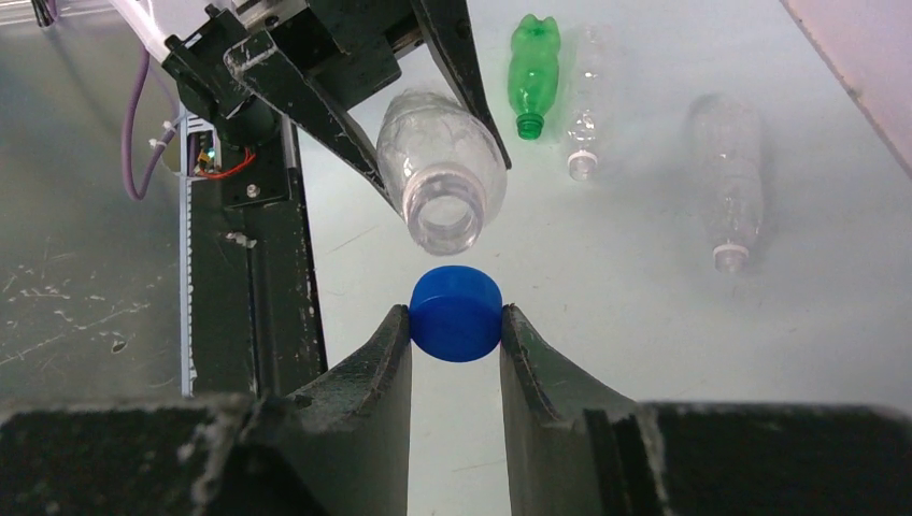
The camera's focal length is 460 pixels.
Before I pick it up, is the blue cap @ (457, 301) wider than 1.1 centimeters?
yes
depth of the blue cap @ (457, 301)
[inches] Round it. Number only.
5
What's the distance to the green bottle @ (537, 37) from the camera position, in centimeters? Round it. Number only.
55
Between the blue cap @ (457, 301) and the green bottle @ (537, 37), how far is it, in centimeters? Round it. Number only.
52
